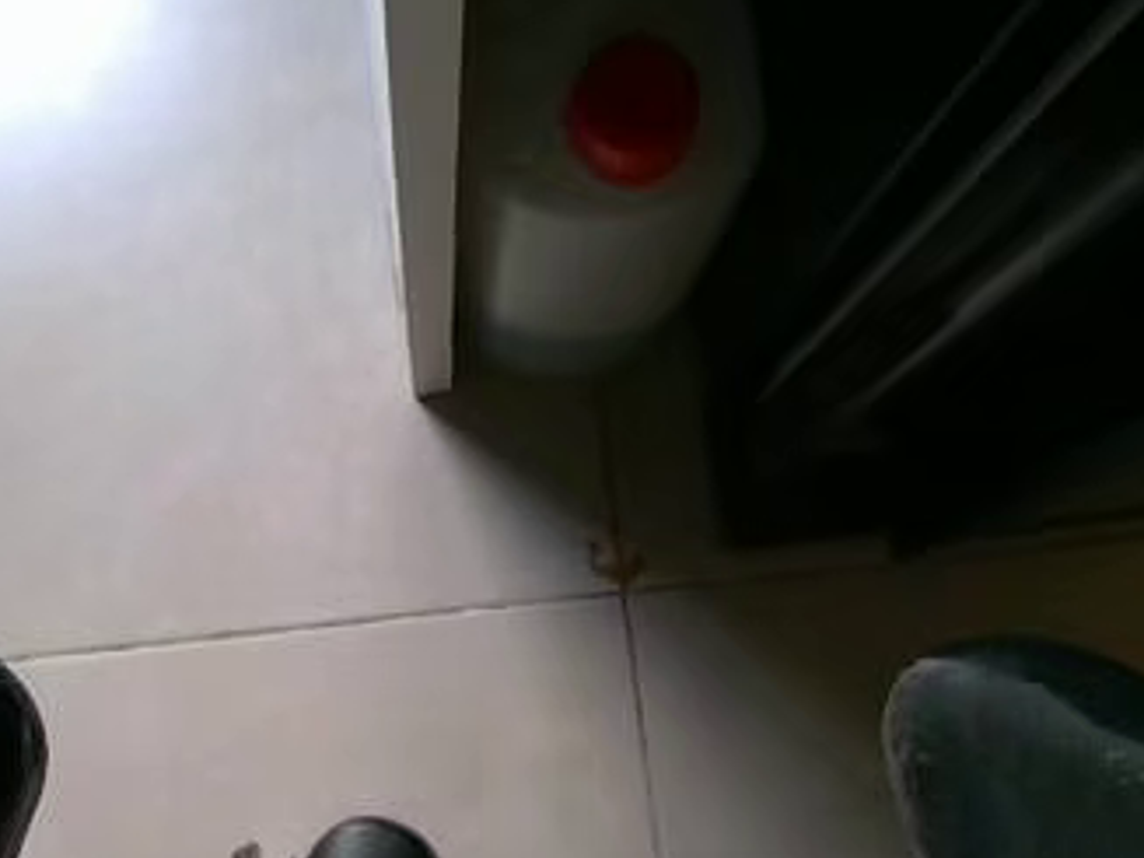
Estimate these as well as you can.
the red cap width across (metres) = 0.045
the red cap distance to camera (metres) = 0.459
